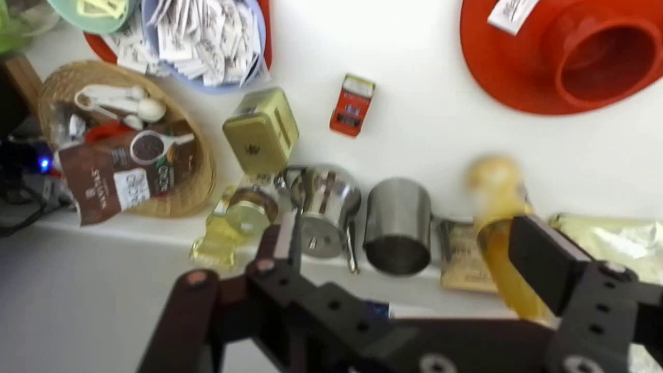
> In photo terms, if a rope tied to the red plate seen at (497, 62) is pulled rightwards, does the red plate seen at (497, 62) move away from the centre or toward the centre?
away from the centre
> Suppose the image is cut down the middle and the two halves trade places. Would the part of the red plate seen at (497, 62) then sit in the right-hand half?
no
